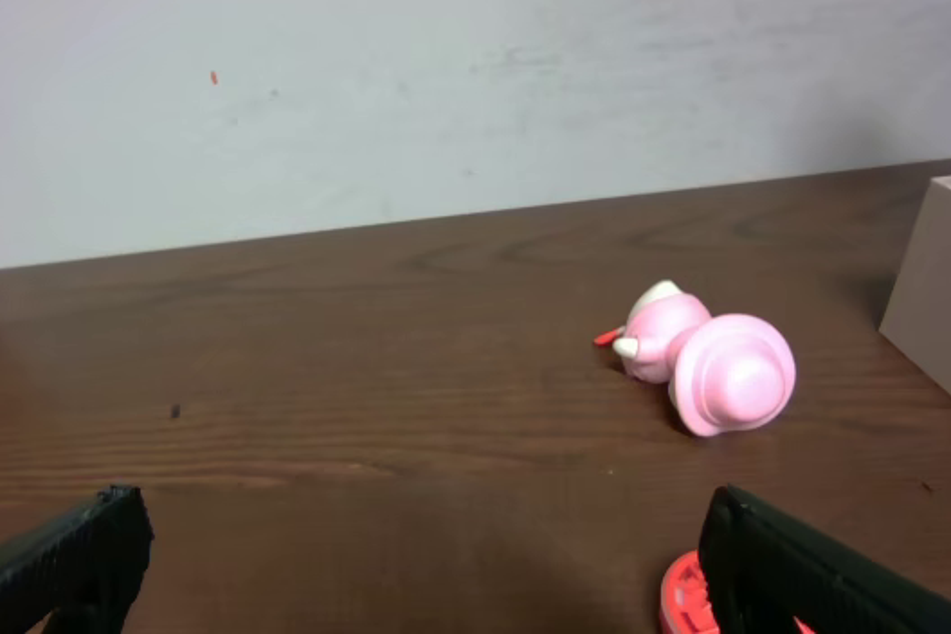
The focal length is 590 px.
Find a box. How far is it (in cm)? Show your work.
Location: (937, 308)
Endpoints: (933, 181), (933, 379)
Span in the image = 379 - 181 = 198 px
Real span: about 11.0 cm
Depth = focal length * real span / span in the image = 590 * 11.0 / 198 = 32.8 cm
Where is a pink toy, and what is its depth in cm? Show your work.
Location: (724, 362)
Endpoints: (641, 296), (774, 417)
Span in the image = sqrt((774 - 641)^2 + (417 - 296)^2) = 180 px
Real span: about 9.6 cm
Depth = focal length * real span / span in the image = 590 * 9.6 / 180 = 31.5 cm
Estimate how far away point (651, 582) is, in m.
0.25
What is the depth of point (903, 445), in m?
0.29
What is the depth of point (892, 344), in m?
0.36
